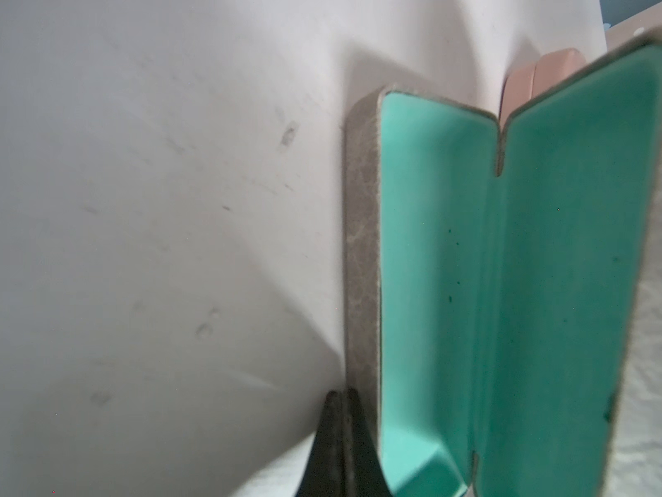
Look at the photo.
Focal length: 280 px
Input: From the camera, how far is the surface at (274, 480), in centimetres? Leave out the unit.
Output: 8.7
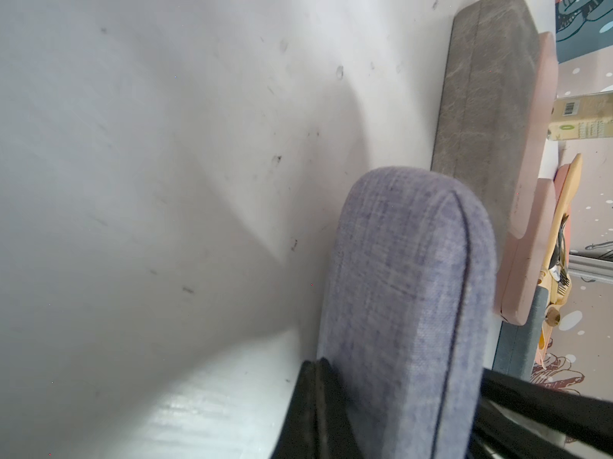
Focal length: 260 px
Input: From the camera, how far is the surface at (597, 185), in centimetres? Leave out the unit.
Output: 51.5
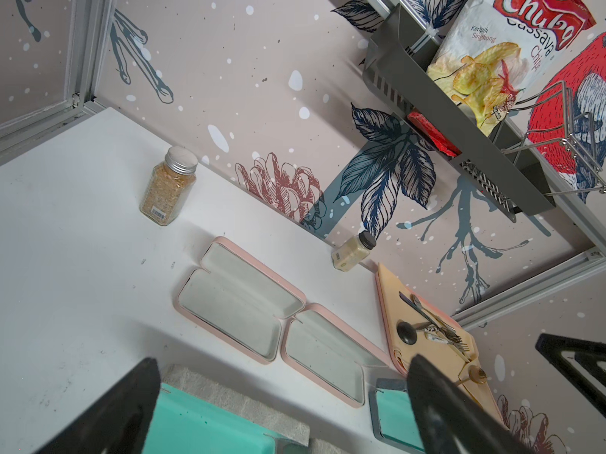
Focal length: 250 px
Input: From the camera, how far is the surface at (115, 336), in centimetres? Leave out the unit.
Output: 26.9
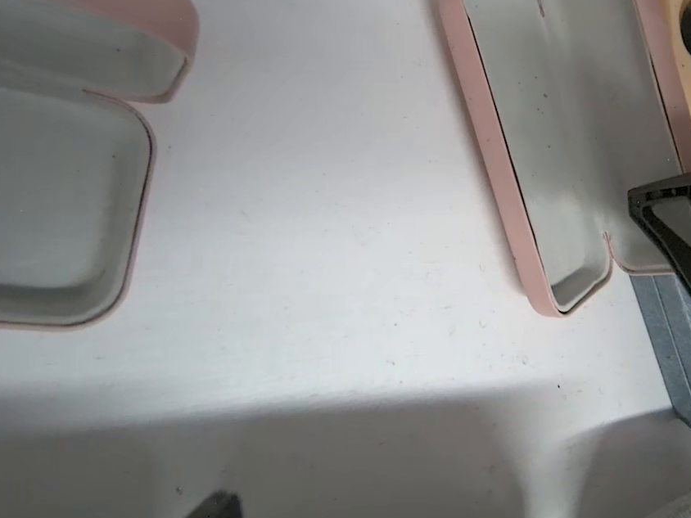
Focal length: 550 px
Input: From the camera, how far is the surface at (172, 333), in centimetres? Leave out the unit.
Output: 21.6
